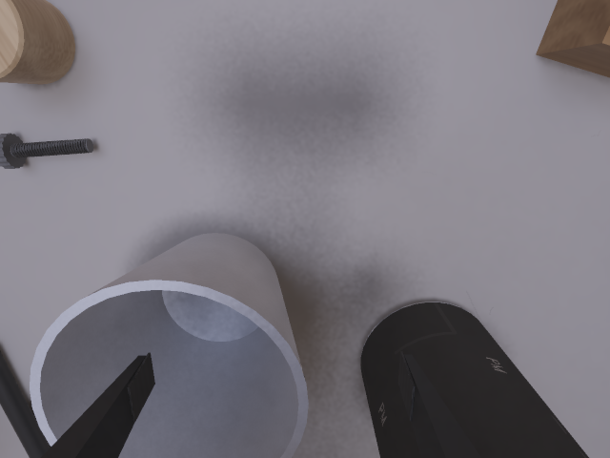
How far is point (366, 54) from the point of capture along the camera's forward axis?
168 millimetres

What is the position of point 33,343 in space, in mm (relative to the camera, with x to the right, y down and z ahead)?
(-136, 58, 207)

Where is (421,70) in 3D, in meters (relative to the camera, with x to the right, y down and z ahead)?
(0.048, -0.065, 0.170)

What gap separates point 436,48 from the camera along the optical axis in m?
0.167

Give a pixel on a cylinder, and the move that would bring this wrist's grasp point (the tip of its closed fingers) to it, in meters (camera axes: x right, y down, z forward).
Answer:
(33,42), offset (-0.083, -0.103, 0.022)

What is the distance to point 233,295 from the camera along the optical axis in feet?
0.378

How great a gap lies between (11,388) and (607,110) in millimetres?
308

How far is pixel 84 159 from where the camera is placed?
0.179 meters

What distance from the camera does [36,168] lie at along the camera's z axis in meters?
0.180

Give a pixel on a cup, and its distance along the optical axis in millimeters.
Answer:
(193, 353), 193 millimeters

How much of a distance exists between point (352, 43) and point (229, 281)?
0.108m

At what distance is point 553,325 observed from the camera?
20.8 centimetres

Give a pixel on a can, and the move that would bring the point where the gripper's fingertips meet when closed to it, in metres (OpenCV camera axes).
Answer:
(462, 385), offset (0.063, 0.014, 0.025)

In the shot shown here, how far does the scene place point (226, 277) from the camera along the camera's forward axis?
128 millimetres

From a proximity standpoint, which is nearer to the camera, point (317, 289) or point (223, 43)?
point (223, 43)

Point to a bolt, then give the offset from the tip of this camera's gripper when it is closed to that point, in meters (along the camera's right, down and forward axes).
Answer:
(21,151), offset (-0.108, -0.071, 0.051)

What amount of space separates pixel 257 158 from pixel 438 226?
8.8cm

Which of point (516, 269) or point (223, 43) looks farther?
point (516, 269)

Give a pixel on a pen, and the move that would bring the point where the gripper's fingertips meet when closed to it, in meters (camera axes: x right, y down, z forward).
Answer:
[20,414], offset (-0.137, 0.055, 0.093)

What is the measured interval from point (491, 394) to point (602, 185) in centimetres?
11.5

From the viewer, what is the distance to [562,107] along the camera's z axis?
6.90 inches
